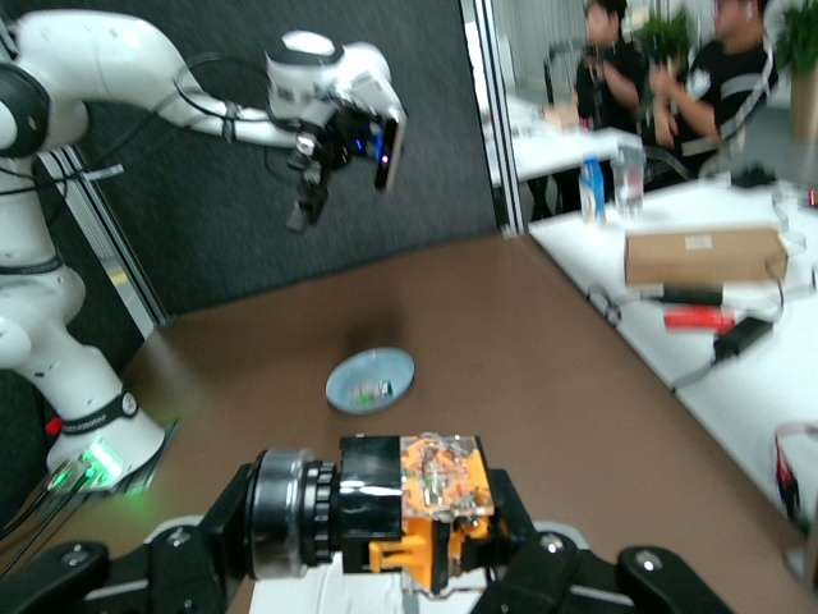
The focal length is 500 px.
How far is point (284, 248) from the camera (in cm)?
156.8
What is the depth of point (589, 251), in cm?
131.1
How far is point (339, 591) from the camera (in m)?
0.461
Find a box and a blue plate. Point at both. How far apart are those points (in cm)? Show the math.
Box: at (706, 256), depth ≈ 103.8 cm
Blue plate: at (371, 380), depth ≈ 100.5 cm
Difference across the image ≈ 74.9 cm
Depth difference = 103.8 - 100.5 = 3.3 cm
Straight-line distance = √(difference across the image² + depth difference²) = √(74.9² + 3.3²) = 75.0 cm
